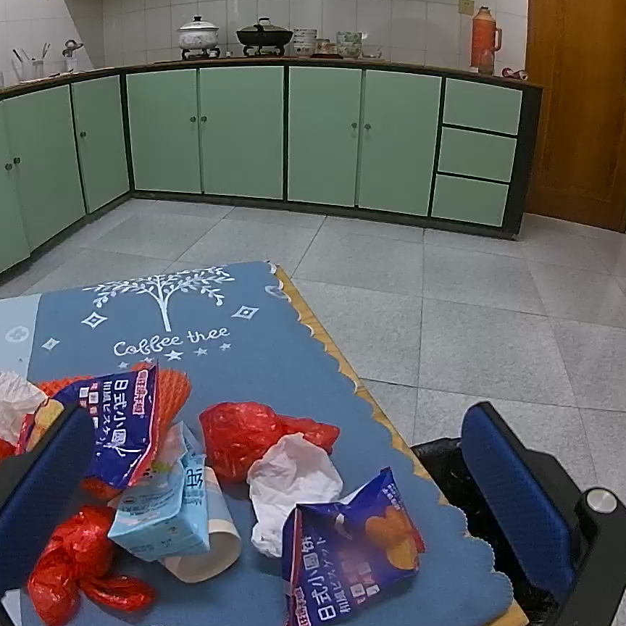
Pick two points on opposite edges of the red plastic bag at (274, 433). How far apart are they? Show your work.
True size ≈ 9.5 cm
Edges: (205, 448), (328, 423)
Size in the image = sqrt((328 - 205)^2 + (448 - 423)^2) = 126 px
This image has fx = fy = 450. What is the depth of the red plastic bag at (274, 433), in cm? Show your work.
Distance = focal length * true size / size in the image = 450 * 9.5 / 126 = 33.9 cm
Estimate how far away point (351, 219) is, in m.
2.176
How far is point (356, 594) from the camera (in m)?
0.227
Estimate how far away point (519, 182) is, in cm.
184.9
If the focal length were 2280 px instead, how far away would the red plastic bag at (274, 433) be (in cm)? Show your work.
Distance = focal length * true size / size in the image = 2280 * 9.5 / 126 = 171.9 cm
